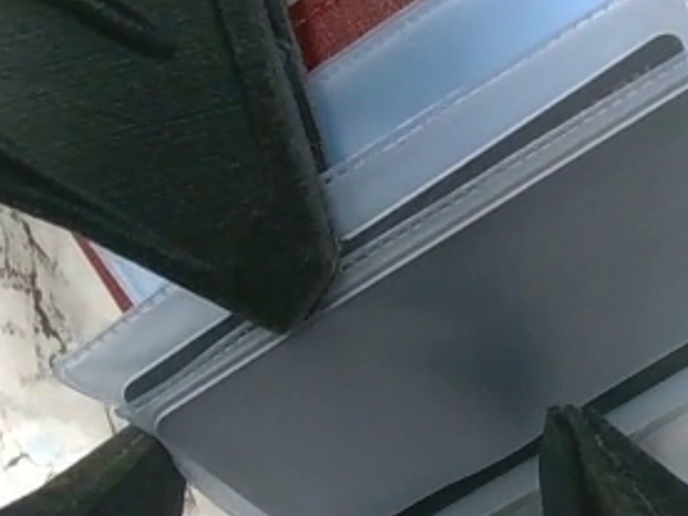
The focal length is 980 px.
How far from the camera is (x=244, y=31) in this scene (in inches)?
4.13

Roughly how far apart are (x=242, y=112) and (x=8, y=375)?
0.103 metres

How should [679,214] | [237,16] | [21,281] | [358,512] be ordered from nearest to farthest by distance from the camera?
[237,16]
[679,214]
[358,512]
[21,281]

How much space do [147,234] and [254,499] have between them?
0.155 ft

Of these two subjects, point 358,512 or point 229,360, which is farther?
point 358,512

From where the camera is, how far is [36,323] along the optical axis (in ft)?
0.613

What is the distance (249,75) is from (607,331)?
0.063 m

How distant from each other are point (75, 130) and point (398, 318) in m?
0.046

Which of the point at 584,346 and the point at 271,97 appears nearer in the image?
the point at 271,97

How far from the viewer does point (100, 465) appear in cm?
11.9

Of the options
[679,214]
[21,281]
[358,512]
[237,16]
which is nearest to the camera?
[237,16]

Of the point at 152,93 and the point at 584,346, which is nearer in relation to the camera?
the point at 152,93

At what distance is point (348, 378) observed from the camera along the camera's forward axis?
5.17 inches

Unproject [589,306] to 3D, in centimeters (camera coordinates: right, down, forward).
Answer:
(3.4, 0.7, 13.2)

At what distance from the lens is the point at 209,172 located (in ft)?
0.365

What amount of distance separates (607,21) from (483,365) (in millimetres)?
50

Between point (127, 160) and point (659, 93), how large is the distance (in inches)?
2.45

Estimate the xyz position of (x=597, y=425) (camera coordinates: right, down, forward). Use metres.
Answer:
(0.035, 0.023, 0.130)

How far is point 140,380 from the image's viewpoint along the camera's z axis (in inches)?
5.08

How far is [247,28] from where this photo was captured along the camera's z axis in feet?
0.344

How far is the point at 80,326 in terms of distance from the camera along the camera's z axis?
0.607 ft

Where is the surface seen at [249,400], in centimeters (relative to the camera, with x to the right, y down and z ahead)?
(-1.2, 1.9, 13.0)

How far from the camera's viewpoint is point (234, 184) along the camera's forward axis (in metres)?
0.112
